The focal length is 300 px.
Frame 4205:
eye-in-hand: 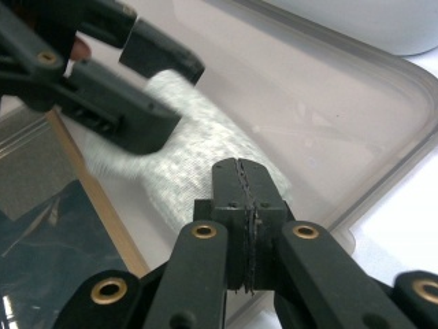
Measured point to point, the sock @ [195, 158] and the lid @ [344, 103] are 102 mm apart.
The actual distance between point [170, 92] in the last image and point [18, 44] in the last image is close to 53 mm.
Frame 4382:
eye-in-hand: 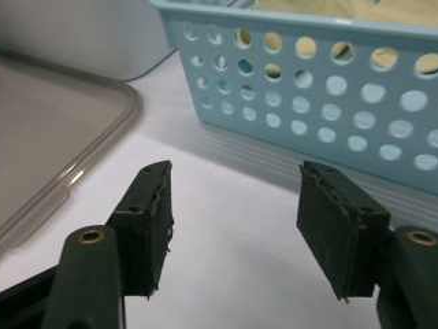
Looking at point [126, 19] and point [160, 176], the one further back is point [126, 19].
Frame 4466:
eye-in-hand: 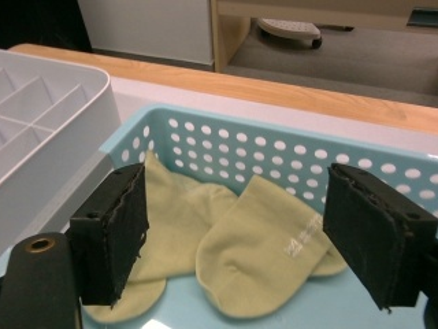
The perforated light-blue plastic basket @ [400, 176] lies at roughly 206 mm from the camera.
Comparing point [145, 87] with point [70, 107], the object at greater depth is point [145, 87].
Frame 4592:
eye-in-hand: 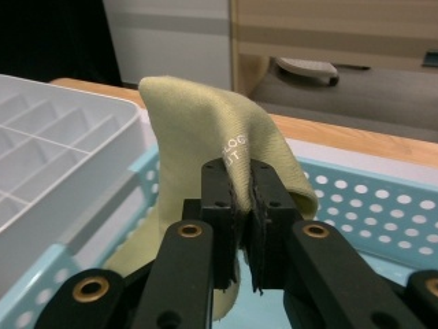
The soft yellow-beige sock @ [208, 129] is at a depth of 114 mm.
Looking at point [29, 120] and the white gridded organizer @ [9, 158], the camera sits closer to the white gridded organizer @ [9, 158].
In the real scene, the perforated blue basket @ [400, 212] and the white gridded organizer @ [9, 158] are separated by 388 mm, point to point.
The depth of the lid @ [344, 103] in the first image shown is 162 mm.
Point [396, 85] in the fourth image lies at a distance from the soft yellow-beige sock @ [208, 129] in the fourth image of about 2019 mm.
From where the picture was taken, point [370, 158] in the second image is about 151 mm away.
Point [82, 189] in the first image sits 157 mm from the camera.
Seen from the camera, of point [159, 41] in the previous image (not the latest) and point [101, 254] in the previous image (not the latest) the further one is point [159, 41] in the previous image (not the latest).
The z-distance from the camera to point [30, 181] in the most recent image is 289 mm.
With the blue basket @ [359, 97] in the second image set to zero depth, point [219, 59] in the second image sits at 30 mm.
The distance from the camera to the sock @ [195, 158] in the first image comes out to 99 mm.
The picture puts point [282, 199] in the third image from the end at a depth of 160 mm.
